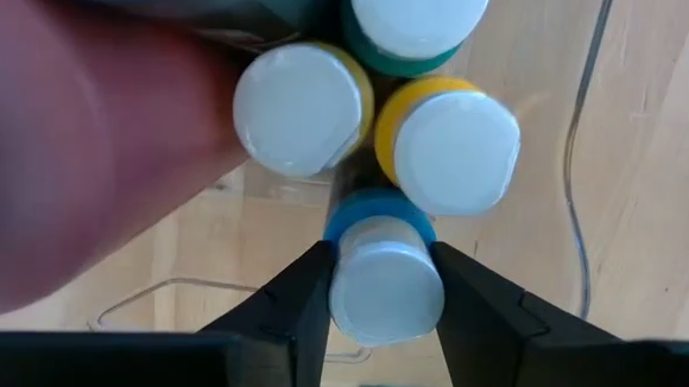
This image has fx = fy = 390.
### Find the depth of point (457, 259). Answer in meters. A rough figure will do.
Somewhere near 0.09 meters.

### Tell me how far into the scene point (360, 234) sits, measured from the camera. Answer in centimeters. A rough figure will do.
9 centimeters.

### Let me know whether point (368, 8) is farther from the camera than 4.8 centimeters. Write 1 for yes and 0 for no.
1

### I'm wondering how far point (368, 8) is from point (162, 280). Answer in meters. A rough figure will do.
Straight line: 0.19 meters.

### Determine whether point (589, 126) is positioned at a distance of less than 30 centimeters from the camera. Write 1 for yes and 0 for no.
1

